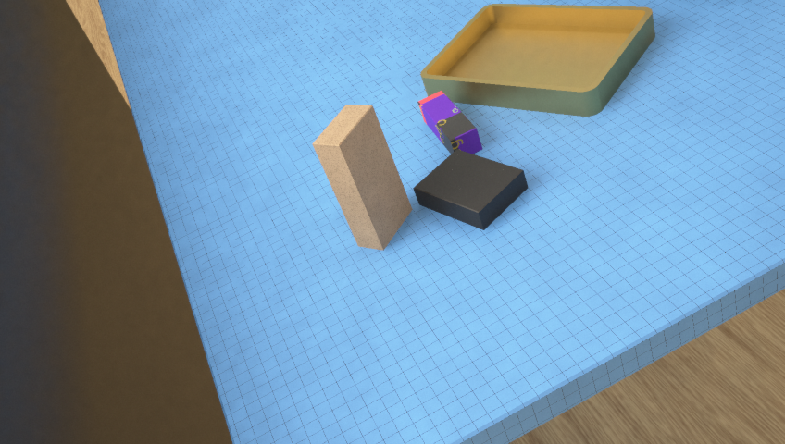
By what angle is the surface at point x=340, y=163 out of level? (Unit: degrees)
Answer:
90°.
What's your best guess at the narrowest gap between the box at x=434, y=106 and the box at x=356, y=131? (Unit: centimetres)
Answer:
7.2 centimeters.
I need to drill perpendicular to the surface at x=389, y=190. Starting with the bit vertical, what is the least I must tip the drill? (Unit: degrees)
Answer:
90°.
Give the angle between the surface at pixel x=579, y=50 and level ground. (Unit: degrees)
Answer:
0°.
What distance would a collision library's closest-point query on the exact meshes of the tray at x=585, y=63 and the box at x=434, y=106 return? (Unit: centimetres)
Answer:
1.5 centimeters.
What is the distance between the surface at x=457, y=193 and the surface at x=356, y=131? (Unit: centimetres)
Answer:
10.9 centimeters.
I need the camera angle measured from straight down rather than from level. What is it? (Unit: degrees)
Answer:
53°.
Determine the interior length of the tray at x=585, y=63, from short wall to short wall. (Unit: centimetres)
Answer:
19.0 centimeters.
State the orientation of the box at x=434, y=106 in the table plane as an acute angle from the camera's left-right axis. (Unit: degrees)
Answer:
71°.
